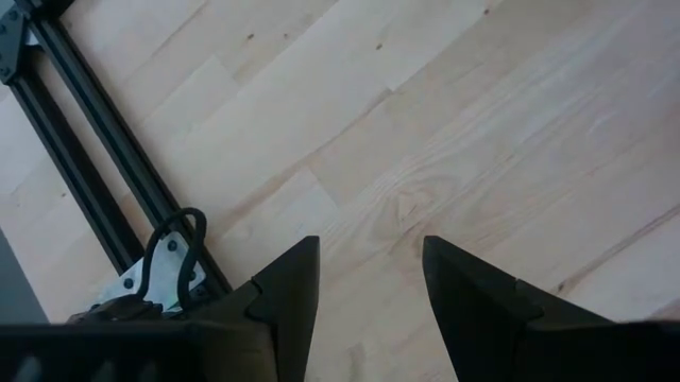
fingertip approach distance the black frame rail: 27.9 centimetres
wrist-cam vertical offset from the gripper axis to the black frame rail: 9.7 centimetres up
the black frame rail left or right of hand: left
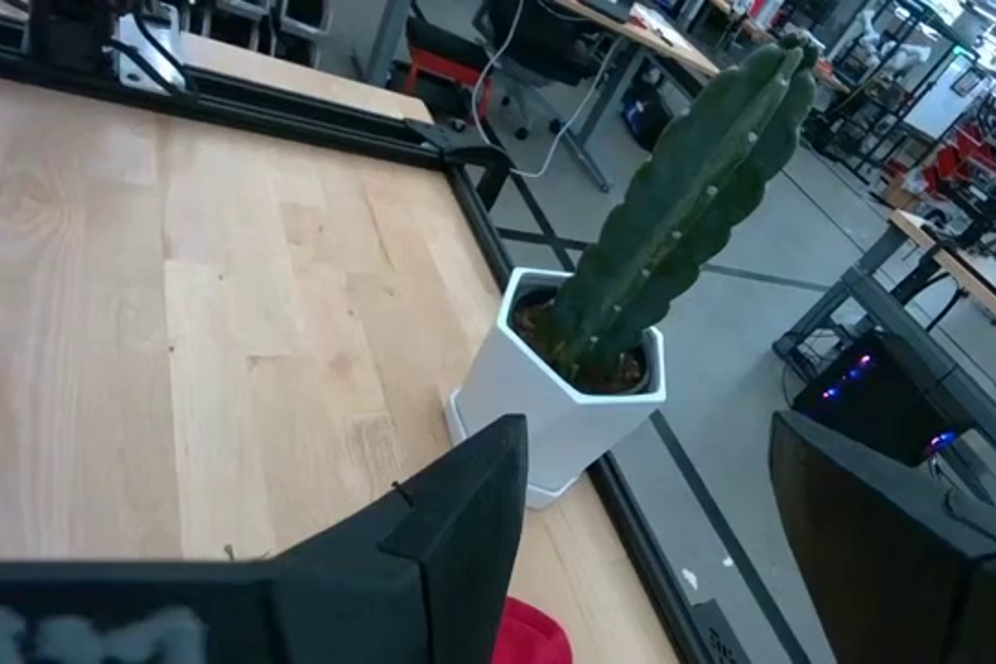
fingertip approach distance the white pot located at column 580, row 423: 25.3 centimetres
wrist-cam vertical offset from the gripper axis to the cactus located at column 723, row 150: 3.6 centimetres up
the white pot left or right of hand: left
